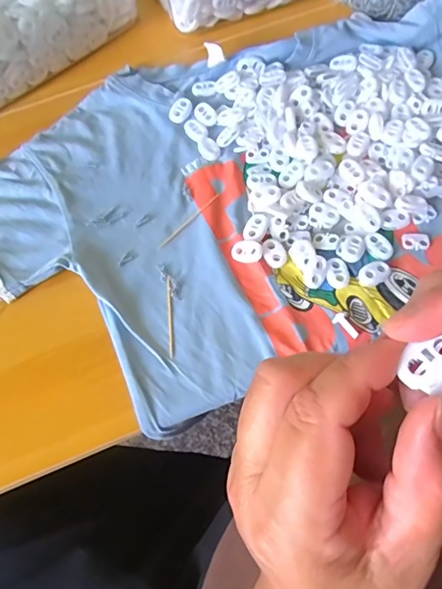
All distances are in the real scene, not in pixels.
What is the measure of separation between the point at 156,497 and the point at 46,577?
8.9 cm

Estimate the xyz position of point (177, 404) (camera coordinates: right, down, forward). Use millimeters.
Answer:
(-27, 69, 288)

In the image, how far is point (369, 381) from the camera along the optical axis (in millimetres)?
142

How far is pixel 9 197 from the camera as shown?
360 mm

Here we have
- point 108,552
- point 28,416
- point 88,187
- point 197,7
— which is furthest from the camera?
point 197,7

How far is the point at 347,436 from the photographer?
5.40 inches

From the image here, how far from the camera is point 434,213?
0.332 metres

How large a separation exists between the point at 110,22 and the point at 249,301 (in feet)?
0.973

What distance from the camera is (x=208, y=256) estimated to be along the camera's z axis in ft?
1.073

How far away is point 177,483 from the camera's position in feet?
1.210

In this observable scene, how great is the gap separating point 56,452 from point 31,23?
1.068 ft

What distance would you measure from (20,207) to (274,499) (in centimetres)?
30.3

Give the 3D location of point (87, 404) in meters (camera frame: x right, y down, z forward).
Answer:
(-0.086, 0.071, 0.298)

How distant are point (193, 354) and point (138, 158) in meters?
0.174

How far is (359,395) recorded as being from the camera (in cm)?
14.0

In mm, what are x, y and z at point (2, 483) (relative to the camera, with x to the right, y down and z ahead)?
(-130, 112, 275)

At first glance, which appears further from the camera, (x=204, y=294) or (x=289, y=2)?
(x=289, y=2)

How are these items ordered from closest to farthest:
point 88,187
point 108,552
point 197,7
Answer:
point 108,552 < point 88,187 < point 197,7

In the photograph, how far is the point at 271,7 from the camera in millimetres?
435

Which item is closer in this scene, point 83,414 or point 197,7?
point 83,414

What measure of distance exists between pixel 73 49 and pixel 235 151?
18.1cm

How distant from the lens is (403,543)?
141 mm

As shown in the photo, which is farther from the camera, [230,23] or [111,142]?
[230,23]
